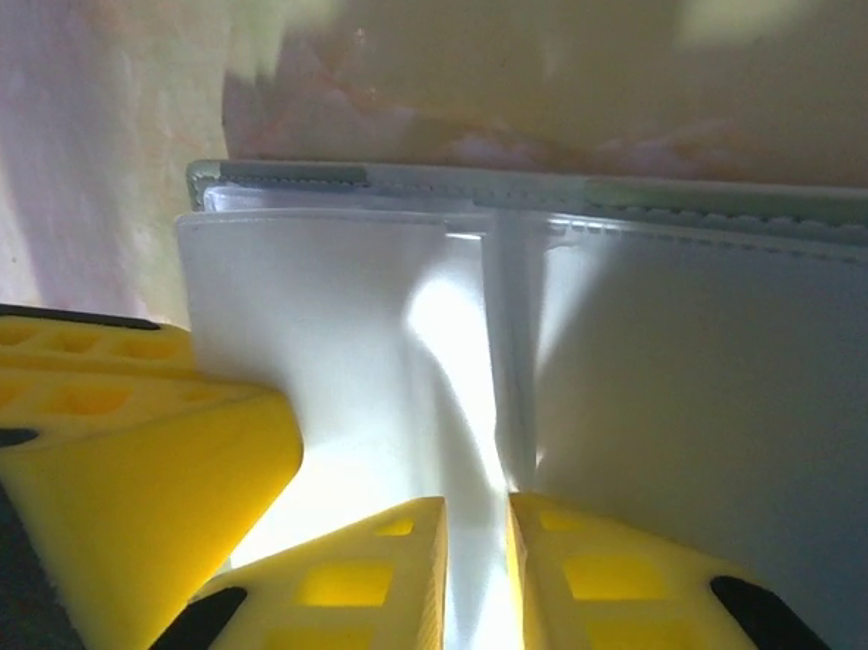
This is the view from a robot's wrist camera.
Q: Align with the card holder at pixel (757, 386): left or right?
A: Right.
